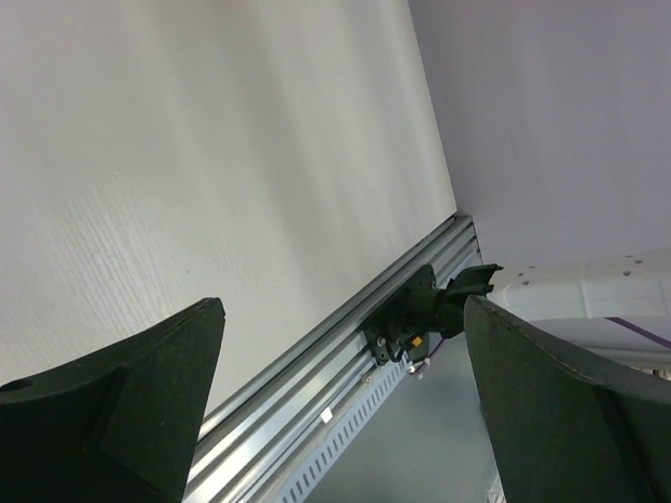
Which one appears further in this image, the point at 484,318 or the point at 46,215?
the point at 46,215

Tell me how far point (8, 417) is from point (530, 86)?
798 millimetres

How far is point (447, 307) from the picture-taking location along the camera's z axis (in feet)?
1.805

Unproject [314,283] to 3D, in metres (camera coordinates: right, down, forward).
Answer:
(-0.024, 0.038, 0.500)

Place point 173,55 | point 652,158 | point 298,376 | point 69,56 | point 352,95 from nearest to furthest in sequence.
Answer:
1. point 69,56
2. point 173,55
3. point 298,376
4. point 352,95
5. point 652,158

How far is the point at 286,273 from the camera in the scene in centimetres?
46.7

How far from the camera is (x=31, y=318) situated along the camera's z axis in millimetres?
287

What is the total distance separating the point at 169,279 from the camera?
1.195 ft

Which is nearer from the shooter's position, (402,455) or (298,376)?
(298,376)

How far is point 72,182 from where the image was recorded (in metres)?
0.310

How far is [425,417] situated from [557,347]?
631mm

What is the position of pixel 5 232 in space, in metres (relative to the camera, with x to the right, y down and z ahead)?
(-0.218, -0.012, 0.279)

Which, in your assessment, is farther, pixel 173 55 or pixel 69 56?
pixel 173 55

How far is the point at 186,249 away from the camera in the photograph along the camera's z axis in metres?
0.377

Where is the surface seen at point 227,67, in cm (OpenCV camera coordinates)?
(-10.8, -18.3, 42.2)

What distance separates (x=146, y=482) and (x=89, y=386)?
0.109ft

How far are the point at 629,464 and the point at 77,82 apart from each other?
0.383 metres

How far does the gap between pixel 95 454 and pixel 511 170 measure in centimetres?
81.0

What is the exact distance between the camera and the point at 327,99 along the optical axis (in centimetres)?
53.7

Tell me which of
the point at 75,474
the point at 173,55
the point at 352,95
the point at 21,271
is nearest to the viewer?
the point at 75,474

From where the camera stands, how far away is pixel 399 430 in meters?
0.613

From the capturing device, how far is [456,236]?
2.628 feet

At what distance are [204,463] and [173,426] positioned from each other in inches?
12.47
